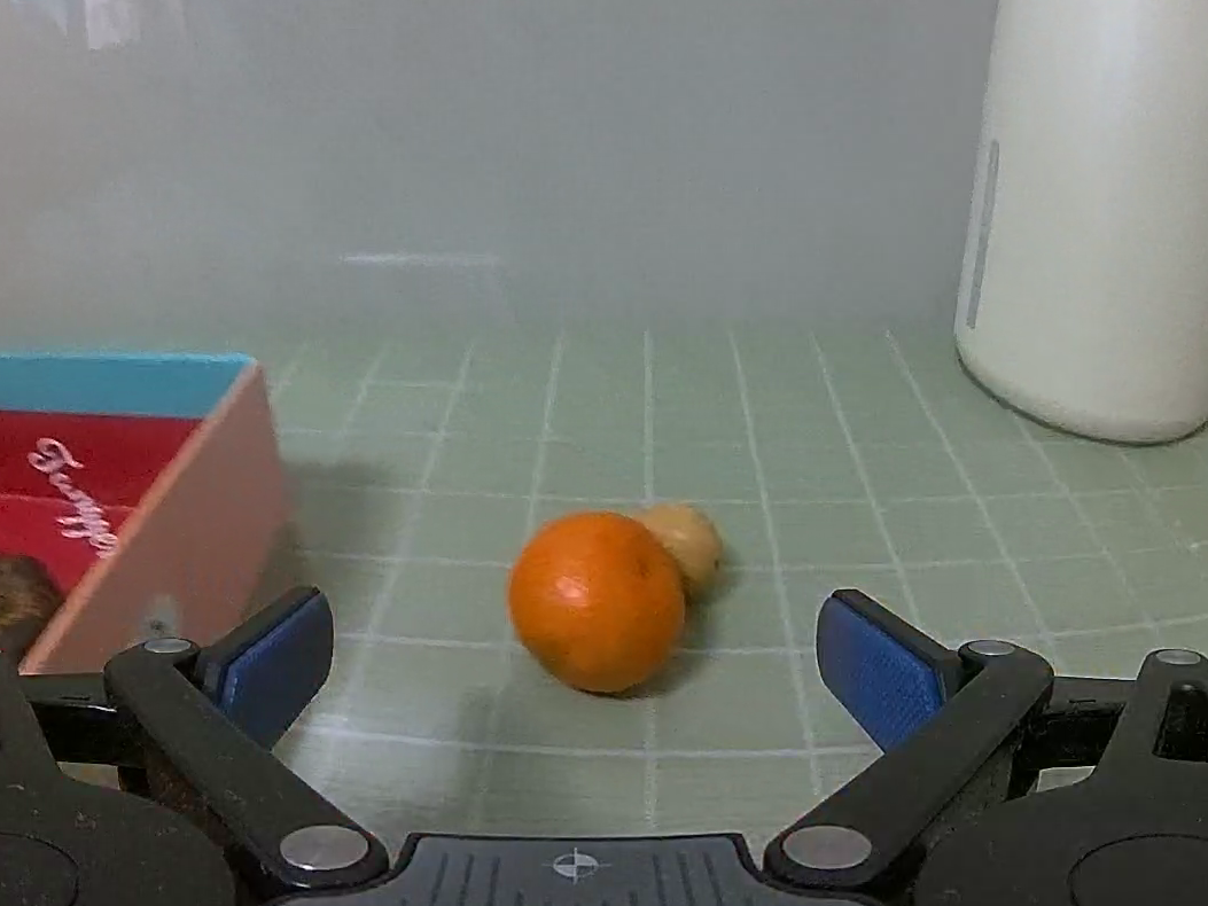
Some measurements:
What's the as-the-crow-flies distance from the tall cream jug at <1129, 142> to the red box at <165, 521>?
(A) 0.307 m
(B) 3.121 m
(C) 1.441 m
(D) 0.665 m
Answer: (A) 0.307 m
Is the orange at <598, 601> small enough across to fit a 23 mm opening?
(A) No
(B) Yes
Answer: (A) No
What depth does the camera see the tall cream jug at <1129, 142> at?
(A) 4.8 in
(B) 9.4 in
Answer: (B) 9.4 in
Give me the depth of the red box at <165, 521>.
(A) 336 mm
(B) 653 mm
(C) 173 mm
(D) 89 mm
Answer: (C) 173 mm
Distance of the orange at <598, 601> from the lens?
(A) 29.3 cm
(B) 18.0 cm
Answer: (B) 18.0 cm
